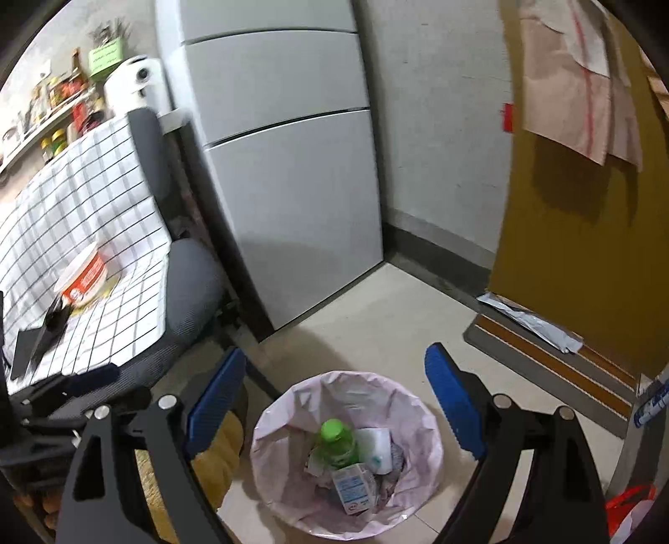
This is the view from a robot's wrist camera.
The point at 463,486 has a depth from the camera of 37.7 centimetres.
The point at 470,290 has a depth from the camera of 83.6 centimetres.
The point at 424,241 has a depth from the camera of 89.9 centimetres.
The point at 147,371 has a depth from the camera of 21.8 centimetres.
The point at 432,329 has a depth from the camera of 75.5 centimetres.
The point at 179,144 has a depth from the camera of 52.2 centimetres.
